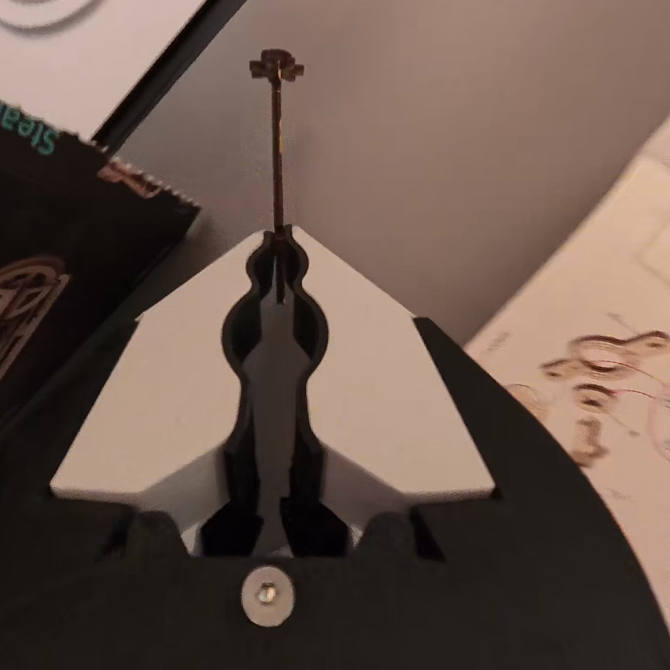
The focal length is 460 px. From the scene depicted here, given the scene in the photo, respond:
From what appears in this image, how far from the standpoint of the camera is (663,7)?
0.155 m

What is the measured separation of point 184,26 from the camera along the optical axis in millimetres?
173

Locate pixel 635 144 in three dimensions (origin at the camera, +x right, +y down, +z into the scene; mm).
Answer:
(98, -65, 159)

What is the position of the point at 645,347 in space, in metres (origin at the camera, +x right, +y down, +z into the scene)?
(0.088, 0.001, 0.147)

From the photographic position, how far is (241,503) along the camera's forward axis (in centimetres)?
18.3

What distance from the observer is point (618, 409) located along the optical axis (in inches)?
5.98

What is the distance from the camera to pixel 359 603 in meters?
0.055

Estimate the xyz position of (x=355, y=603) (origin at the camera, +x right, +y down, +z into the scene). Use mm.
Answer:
(1, 28, 55)

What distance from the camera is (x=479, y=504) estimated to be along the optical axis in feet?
0.228

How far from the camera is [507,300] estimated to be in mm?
167

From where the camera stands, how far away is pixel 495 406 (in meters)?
0.083

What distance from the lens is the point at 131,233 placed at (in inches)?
5.82
